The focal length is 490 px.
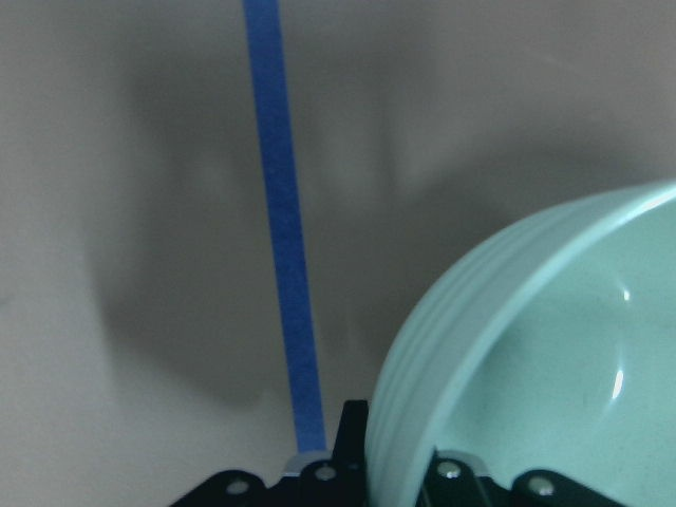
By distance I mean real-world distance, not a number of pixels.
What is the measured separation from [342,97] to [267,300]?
2.67 inches

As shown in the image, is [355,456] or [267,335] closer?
[355,456]

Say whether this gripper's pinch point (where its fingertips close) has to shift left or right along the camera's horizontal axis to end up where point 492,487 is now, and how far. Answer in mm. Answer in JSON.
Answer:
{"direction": "right", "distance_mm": 23}

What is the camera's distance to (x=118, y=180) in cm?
14.3

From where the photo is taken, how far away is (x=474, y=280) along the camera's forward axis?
0.12m

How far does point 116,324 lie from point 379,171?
95 mm

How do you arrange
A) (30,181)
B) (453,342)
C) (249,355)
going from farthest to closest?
(249,355)
(30,181)
(453,342)

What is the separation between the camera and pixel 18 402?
0.15 m

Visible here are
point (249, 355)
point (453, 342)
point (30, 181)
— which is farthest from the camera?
point (249, 355)

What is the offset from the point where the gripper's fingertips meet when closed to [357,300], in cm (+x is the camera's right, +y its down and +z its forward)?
(-0.7, -4.2, 0.3)

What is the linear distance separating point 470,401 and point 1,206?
0.503 feet

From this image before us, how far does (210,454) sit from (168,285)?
0.196 feet

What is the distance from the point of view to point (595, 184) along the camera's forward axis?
173 mm

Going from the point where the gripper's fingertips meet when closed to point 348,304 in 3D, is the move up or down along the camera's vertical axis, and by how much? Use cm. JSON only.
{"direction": "up", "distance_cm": 4.1}

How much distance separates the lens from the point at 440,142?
0.16 metres

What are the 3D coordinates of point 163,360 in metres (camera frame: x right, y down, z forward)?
(-0.056, 0.033, 0.155)

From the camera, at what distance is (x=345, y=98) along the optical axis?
0.15 metres

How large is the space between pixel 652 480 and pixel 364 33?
172 millimetres

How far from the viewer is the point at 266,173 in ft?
0.49

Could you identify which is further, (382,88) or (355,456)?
(382,88)

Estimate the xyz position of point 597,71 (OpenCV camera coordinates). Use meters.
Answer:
(0.086, -0.062, 0.165)

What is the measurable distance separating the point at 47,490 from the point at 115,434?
2.8 centimetres

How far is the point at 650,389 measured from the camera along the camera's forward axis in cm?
16.3

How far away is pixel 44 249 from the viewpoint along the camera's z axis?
0.14 metres

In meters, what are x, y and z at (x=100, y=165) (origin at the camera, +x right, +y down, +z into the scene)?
(-0.069, -0.026, 0.141)

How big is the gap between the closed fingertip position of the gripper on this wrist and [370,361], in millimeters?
23
